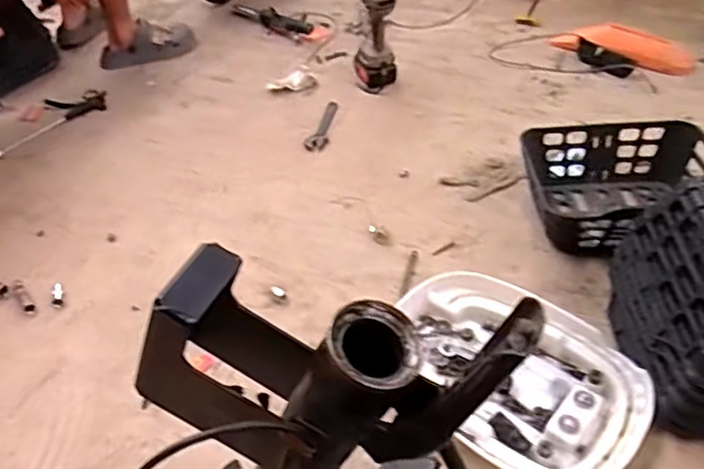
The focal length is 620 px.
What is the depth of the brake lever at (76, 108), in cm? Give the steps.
Edge pixels: (45, 105), (107, 92)
True size ≈ 16.9 cm
Size in pixels = √((107 - 45)² + (105 - 92)²) = 63 px
Distance = focal length × true size / size in pixels = 620 × 16.9 / 63 = 166.3 cm
